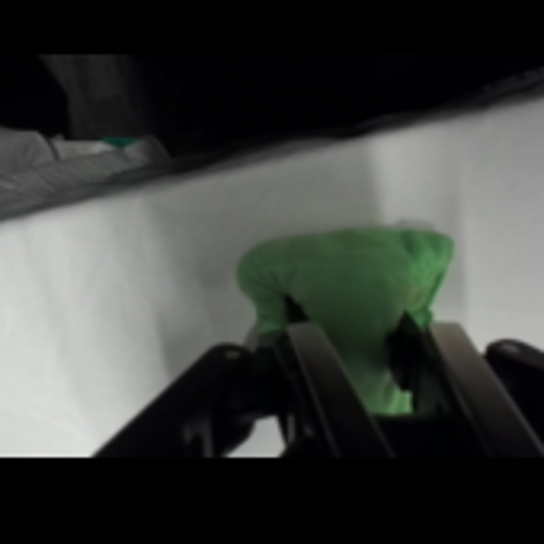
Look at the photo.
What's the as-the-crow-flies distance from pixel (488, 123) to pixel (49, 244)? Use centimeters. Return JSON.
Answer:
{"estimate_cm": 19.1}
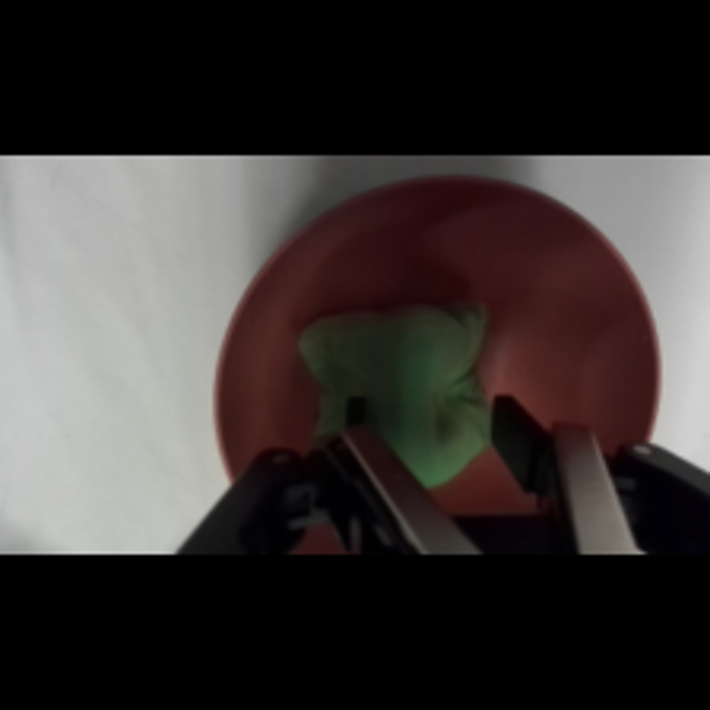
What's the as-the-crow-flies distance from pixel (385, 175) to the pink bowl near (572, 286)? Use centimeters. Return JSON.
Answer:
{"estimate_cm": 9.8}
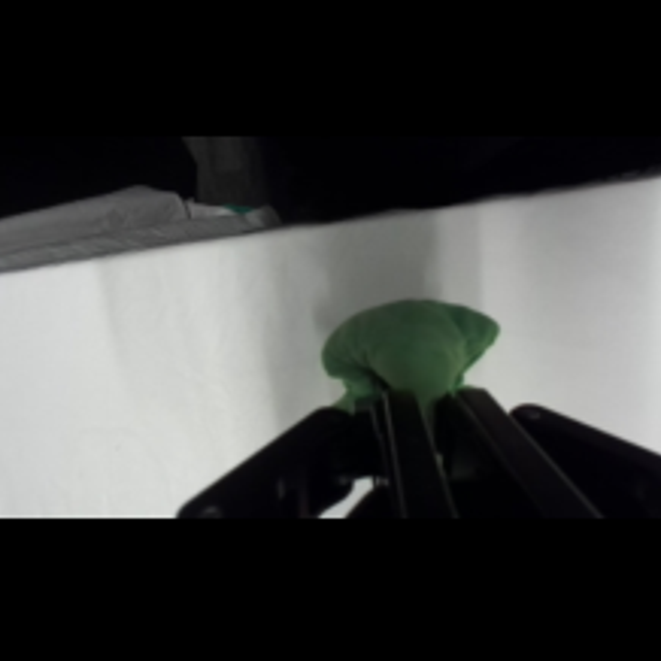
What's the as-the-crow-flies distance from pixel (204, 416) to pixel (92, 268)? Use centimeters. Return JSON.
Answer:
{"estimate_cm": 12.3}
